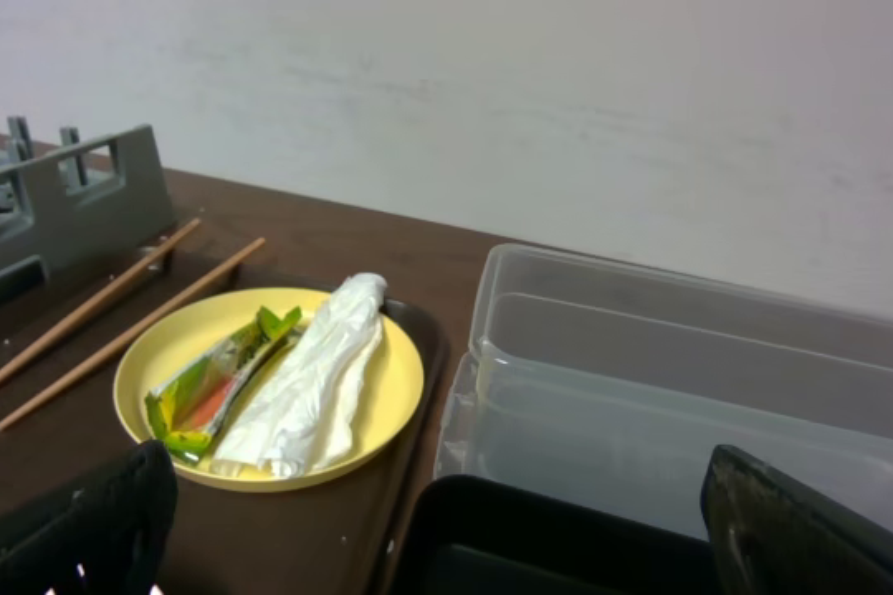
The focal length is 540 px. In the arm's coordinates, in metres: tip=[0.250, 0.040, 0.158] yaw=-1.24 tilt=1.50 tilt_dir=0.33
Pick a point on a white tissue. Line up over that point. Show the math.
White tissue: pixel (291, 430)
Going straight down, the gripper lands: below the picture
Offset right in the picture ≈ -0.064 m
Offset up in the picture ≈ 0.148 m
Picture right, in the arm's axes = (cos(yaw), sin(yaw)) = (cos(-1.24), sin(-1.24)) = (0.325, -0.946)
Picture up, in the arm's axes = (-sin(yaw), cos(yaw)) = (0.946, 0.325)
Move = offset right · picture right + offset up · picture up = -0.064 · (0.325, -0.946) + 0.148 · (0.946, 0.325) = (0.119, 0.109) m
New position = tip + move = (0.250, 0.040) + (0.119, 0.109) = (0.369, 0.149) m
Distance to move = √(0.119² + 0.109²) = 0.161 m
Already lined up (within 0.02 m)? 0.161 ≥ 0.02, so no
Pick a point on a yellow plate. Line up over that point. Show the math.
Yellow plate: pixel (210, 319)
Going straight down, the gripper lands: below the picture
Offset right in the picture ≈ -0.151 m
Offset up in the picture ≈ 0.262 m
Picture right, in the arm's axes = (cos(yaw), sin(yaw)) = (cos(-1.24), sin(-1.24)) = (0.325, -0.946)
Picture up, in the arm's axes = (-sin(yaw), cos(yaw)) = (0.946, 0.325)
Move = offset right · picture right + offset up · picture up = -0.151 · (0.325, -0.946) + 0.262 · (0.946, 0.325) = (0.199, 0.228) m
New position = tip + move = (0.250, 0.040) + (0.199, 0.228) = (0.449, 0.268) m
Distance to move = √(0.199² + 0.228²) = 0.303 m
Already lined up (within 0.02 m)? 0.303 ≥ 0.02, so no
